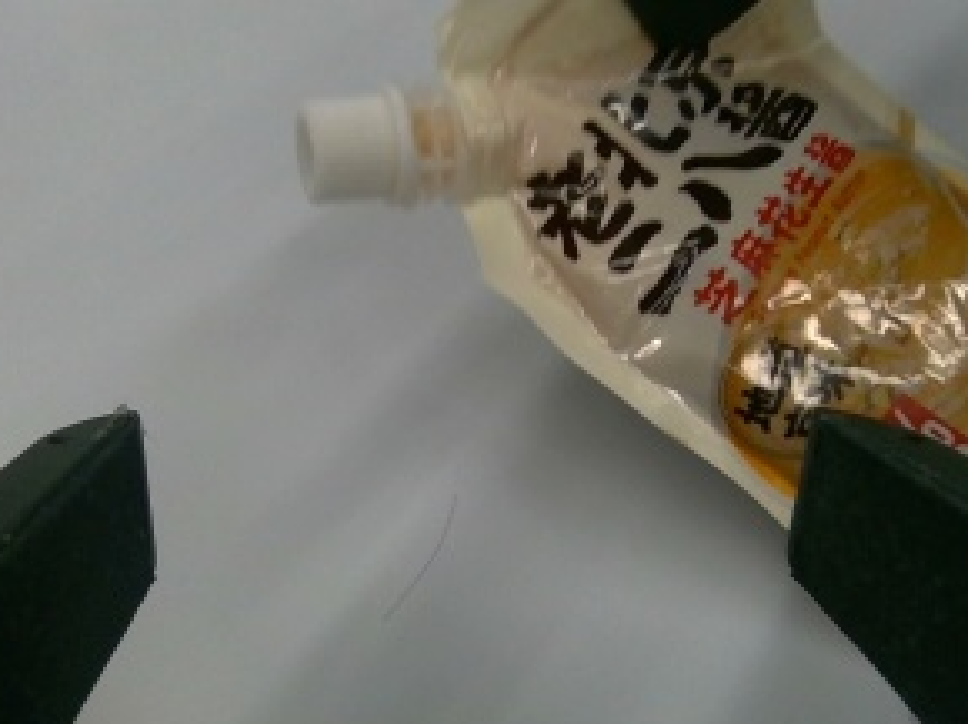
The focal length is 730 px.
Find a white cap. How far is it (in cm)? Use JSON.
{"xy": [358, 158], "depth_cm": 12.3}
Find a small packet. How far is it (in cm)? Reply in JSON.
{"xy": [752, 245], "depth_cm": 13.1}
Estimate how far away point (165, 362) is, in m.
0.187
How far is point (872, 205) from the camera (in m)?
0.131
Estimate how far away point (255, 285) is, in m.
0.200
